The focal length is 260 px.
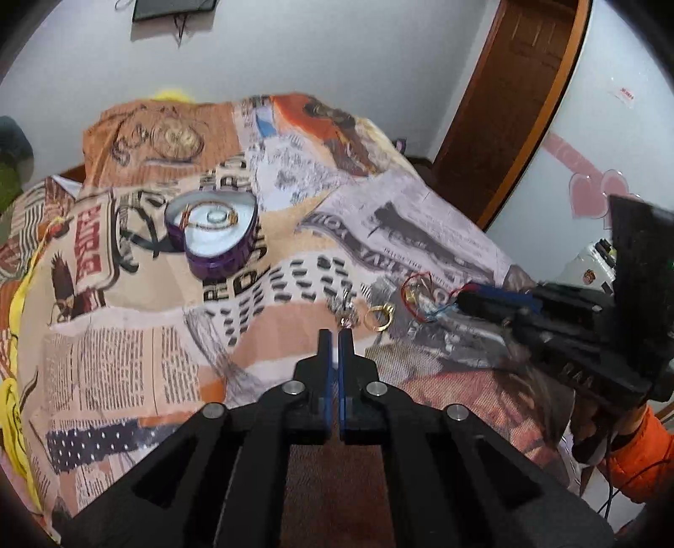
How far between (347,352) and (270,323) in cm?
7.8

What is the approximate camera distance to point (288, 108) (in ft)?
2.074

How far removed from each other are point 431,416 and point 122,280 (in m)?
0.262

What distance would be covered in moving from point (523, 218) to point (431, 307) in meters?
1.182

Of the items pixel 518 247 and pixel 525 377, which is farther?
pixel 518 247

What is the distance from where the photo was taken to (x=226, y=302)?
206 mm

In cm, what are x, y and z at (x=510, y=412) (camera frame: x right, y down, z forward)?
(10.5, 8.5, 11.4)

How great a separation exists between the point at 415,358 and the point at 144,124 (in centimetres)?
61.4

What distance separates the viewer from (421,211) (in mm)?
364

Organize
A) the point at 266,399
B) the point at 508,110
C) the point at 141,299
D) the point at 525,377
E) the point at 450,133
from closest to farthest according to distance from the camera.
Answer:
1. the point at 266,399
2. the point at 525,377
3. the point at 141,299
4. the point at 508,110
5. the point at 450,133

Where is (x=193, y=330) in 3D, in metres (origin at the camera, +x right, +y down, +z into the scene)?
(-0.113, 0.046, 0.177)

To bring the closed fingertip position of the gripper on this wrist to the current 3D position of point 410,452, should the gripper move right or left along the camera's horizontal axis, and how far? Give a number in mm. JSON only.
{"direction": "right", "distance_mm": 18}

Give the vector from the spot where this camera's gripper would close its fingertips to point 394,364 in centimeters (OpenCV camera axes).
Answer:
(3.6, 2.4, 2.3)

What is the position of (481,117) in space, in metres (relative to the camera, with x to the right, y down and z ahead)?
(1.105, -1.184, 1.512)

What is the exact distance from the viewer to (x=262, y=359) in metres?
0.144

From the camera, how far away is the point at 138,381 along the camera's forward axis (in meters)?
0.129

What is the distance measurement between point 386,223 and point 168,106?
1.949ft

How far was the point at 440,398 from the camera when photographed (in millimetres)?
130

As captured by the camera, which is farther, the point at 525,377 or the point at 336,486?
the point at 525,377

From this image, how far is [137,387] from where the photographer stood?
0.127 metres

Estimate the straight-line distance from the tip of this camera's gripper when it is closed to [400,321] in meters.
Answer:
0.072

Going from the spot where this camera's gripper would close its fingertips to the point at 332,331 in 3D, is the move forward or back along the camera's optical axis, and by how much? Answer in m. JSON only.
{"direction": "forward", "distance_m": 0.038}

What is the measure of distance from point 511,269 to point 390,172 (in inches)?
10.75

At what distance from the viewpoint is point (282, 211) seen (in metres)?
0.292

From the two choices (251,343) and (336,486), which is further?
(251,343)

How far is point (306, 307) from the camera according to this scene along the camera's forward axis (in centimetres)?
17.8

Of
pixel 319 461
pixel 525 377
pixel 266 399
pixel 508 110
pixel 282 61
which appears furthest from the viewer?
pixel 508 110
